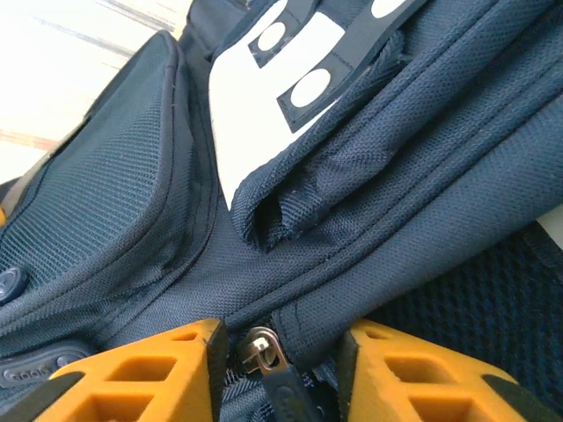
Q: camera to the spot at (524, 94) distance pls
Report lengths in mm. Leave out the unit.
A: 64
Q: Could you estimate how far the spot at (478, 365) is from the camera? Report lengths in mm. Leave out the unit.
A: 66
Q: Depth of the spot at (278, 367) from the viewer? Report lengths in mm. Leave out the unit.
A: 83
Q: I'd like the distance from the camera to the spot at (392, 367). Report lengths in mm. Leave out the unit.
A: 71
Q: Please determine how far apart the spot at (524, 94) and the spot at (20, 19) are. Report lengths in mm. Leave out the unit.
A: 723
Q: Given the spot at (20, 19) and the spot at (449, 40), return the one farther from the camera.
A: spot at (20, 19)
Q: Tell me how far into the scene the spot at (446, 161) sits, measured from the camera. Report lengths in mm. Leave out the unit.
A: 67
